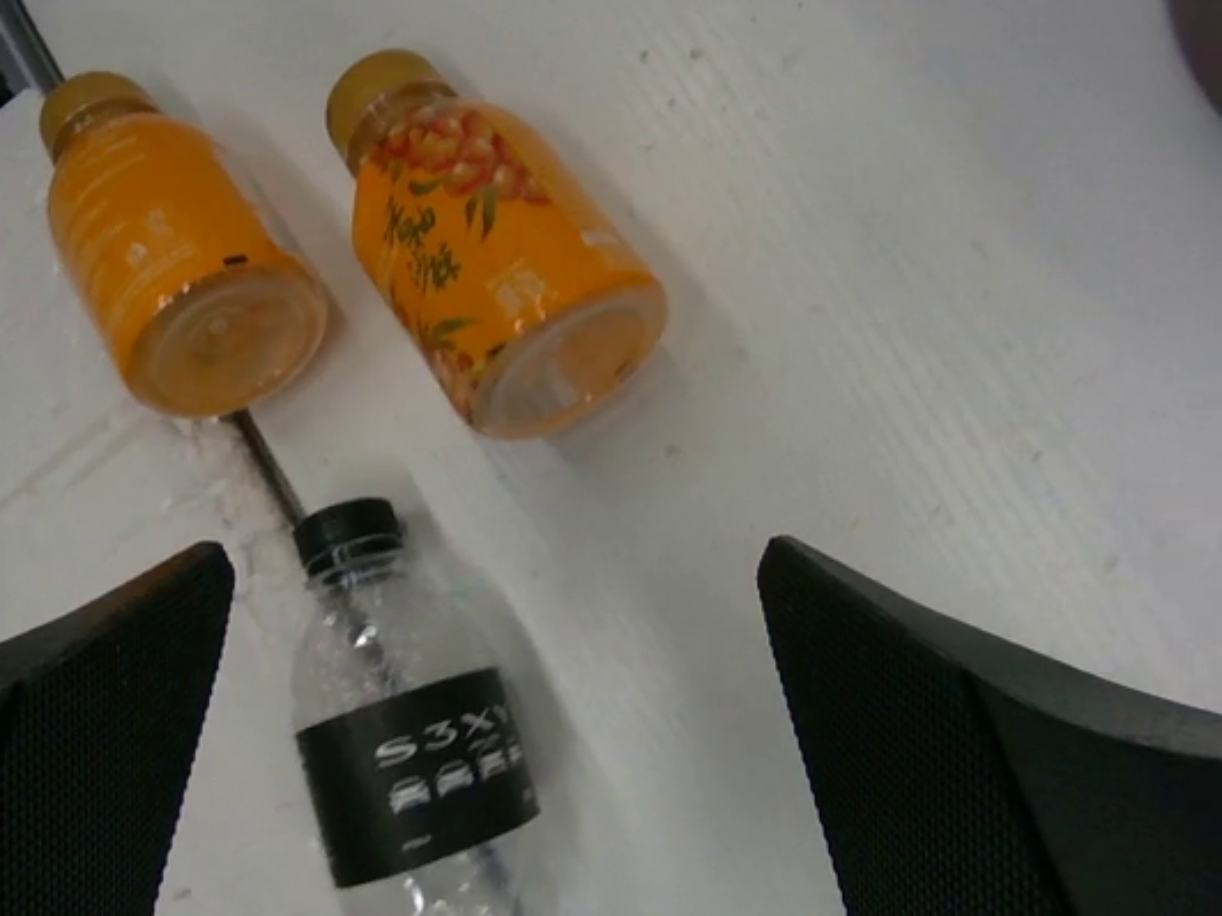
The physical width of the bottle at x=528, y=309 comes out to 5.8 cm.
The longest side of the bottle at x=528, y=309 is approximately 12.1 cm.
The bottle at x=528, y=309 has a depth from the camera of 21.3 cm.
